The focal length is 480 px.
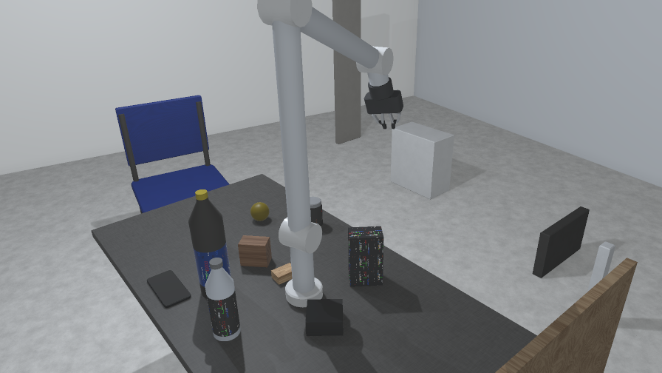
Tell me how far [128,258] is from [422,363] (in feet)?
3.160

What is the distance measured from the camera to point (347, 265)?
145.8 centimetres

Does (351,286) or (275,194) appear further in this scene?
(275,194)

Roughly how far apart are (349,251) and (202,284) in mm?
412

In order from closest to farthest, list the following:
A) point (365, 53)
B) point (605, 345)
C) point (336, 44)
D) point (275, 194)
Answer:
point (605, 345) → point (336, 44) → point (365, 53) → point (275, 194)

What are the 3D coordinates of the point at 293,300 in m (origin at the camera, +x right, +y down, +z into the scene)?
(-0.100, 0.305, 1.285)

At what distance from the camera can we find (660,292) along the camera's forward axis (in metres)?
2.306

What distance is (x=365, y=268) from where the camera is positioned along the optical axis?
133.8 centimetres

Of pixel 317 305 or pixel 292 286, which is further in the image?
pixel 292 286

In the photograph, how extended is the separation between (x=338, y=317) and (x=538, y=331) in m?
1.309

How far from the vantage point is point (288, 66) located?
102.3cm

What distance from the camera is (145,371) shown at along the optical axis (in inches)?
77.02

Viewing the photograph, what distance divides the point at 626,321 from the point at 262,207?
169.9cm

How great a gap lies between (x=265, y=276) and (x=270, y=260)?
0.074 m

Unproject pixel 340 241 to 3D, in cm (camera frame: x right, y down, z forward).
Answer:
(3.3, 18.0, 157.7)

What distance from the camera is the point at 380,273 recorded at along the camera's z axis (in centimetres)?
134.8

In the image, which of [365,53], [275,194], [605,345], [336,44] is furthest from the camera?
[275,194]

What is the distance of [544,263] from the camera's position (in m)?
2.386

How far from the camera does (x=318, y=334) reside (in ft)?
3.914

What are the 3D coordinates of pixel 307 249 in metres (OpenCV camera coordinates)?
(-0.058, 0.159, 1.210)

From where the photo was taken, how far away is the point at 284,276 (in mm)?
1383

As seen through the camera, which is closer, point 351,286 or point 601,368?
point 601,368

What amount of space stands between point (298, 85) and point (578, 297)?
1916mm
